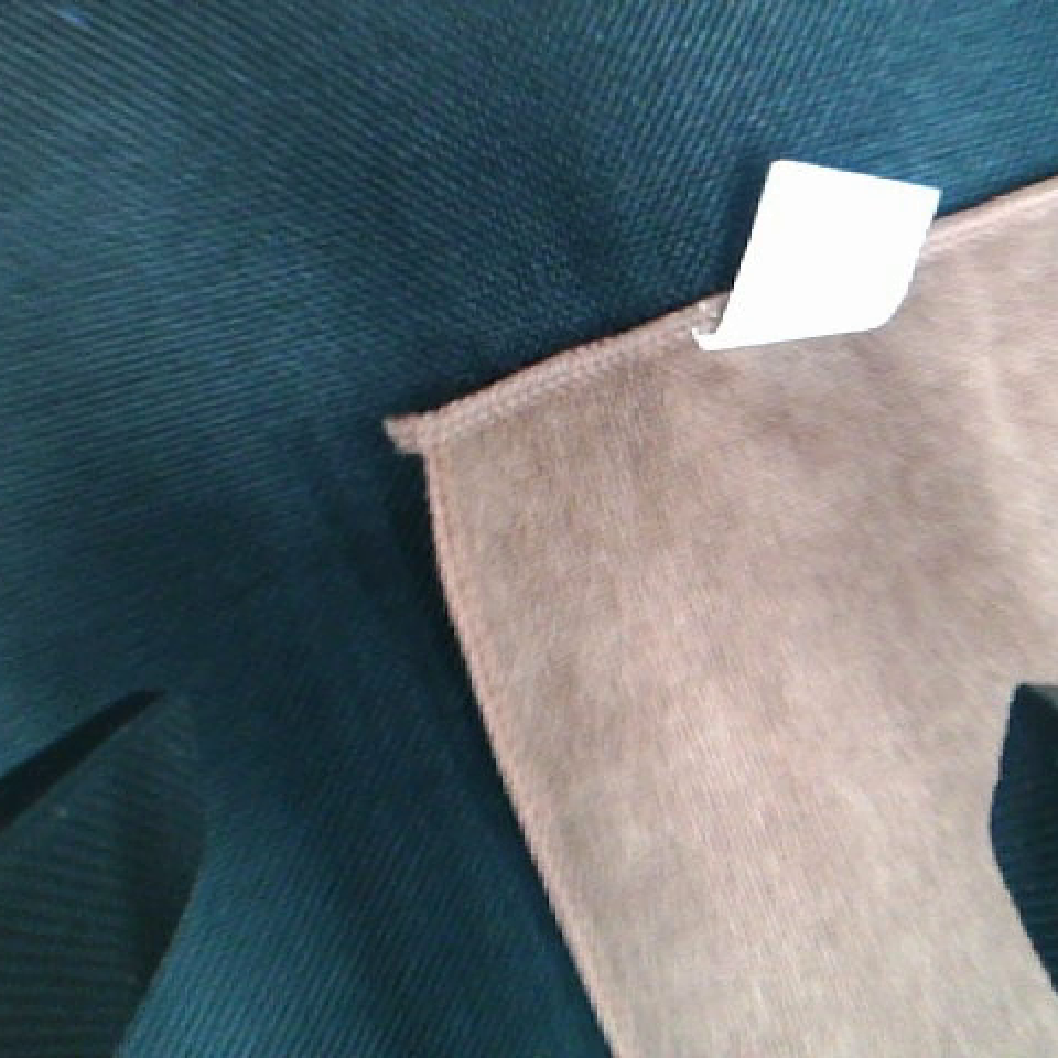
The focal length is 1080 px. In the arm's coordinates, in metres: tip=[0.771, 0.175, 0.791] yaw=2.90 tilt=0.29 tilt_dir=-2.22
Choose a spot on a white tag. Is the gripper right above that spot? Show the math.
White tag: at (836, 236)
Where the gripper would land: (551, 640)
Gap right in the picture ≈ 0.043 m
Gap up in the picture ≈ 0.065 m
Picture right, in the arm's axes = (cos(yaw), sin(yaw)) = (cos(2.90), sin(2.90)) = (-0.971, 0.239)
Picture up, in the arm's axes = (-sin(yaw), cos(yaw)) = (-0.239, -0.971)
Move = gap right * picture right + gap up * picture up = 0.043 * (-0.971, 0.239) + 0.065 * (-0.239, -0.971) = (-0.057, -0.053) m
New position = tip + move = (0.771, 0.175) + (-0.057, -0.053) = (0.714, 0.122) m
Length of the move = sqrt((-0.057)^2 + (-0.053)^2) = 0.078 m
Lined up (within 0.02 m)? 0.078 >= 0.02, so no
